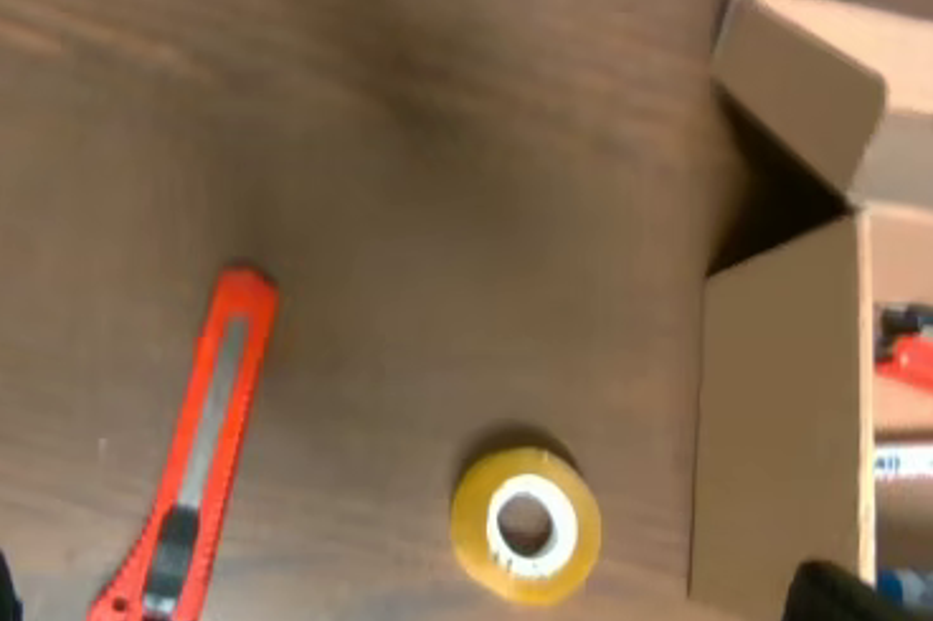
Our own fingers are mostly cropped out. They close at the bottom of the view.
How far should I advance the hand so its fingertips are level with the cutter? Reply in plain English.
The cutter lies ahead of the gripper tips, along the gripper axis, by 17.2 cm.

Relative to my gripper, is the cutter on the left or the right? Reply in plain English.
From the hand's current position, the cutter is to the left.

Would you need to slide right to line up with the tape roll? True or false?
true

